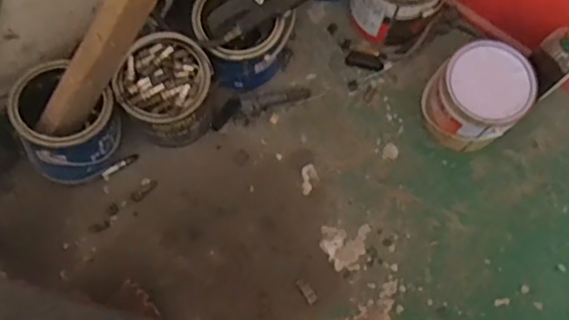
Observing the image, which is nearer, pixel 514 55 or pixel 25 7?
pixel 25 7

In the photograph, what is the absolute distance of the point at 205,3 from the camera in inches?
39.90

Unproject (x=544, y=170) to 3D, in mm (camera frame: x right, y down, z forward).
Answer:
(490, 19, 1093)

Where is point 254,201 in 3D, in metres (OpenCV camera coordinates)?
(-0.055, 0.076, 1.060)

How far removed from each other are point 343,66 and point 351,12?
110 millimetres

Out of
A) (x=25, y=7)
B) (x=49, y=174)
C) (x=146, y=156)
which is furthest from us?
(x=146, y=156)

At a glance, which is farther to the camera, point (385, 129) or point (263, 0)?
point (385, 129)

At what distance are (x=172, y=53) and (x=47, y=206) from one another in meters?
0.389

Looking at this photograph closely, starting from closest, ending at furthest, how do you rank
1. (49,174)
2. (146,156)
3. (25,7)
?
(25,7) → (49,174) → (146,156)

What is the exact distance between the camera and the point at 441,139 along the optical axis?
1095 millimetres

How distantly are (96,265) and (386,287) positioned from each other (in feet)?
1.683

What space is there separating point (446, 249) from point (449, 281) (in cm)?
5.8

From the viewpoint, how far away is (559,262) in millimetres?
1047

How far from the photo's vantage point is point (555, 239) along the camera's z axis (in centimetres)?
106.1

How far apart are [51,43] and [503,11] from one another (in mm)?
821

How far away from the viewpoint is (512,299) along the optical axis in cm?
103.0

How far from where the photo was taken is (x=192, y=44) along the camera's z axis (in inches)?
38.35

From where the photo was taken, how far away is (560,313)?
1.022 metres

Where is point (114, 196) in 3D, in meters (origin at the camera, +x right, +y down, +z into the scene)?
(-0.314, 0.067, 1.062)

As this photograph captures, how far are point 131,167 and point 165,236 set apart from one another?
0.498 feet

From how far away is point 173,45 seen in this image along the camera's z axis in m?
0.976

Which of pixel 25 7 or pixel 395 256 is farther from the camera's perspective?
pixel 395 256

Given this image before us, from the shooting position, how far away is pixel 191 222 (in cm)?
104.3
